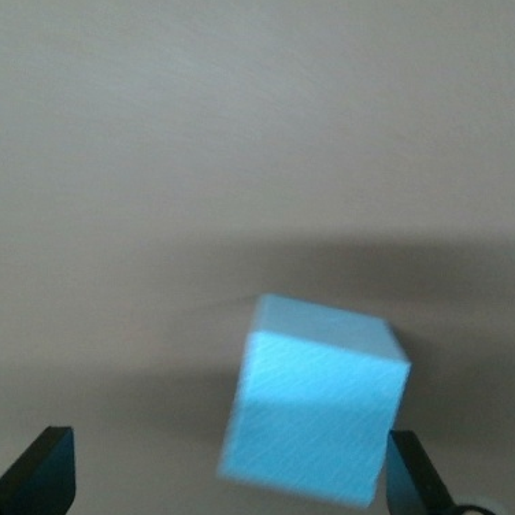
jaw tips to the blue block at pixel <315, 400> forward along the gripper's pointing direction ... 21 mm.
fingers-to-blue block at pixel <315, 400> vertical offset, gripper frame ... 4 mm up.
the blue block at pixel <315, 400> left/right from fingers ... 28 mm right.
